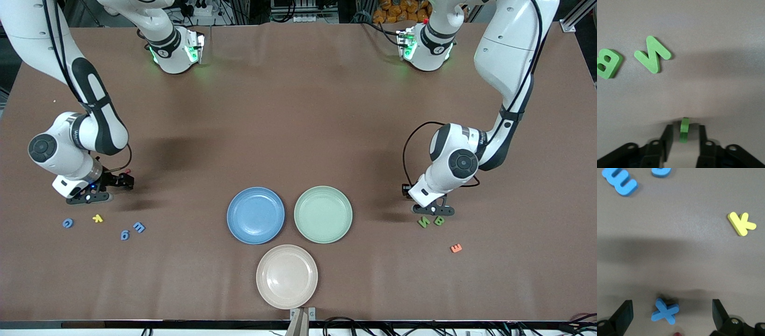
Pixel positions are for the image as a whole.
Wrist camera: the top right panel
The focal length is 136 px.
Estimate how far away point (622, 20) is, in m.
0.14
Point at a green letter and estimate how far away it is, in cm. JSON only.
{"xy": [684, 129], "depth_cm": 14.6}
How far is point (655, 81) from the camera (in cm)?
15.6
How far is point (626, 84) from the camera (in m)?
0.16
